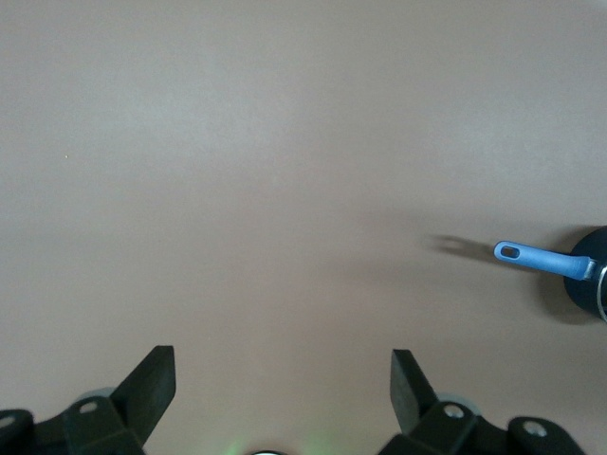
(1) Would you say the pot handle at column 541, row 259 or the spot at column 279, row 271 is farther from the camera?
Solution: It's the spot at column 279, row 271.
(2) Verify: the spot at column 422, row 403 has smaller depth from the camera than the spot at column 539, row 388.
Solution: yep
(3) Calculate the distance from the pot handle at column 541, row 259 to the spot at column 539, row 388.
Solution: Best guess: 11.9 inches.
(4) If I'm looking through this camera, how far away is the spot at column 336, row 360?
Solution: 26.4 inches, roughly.
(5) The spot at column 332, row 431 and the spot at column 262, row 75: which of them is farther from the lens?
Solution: The spot at column 332, row 431, by depth.
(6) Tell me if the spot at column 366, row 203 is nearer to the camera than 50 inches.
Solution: yep
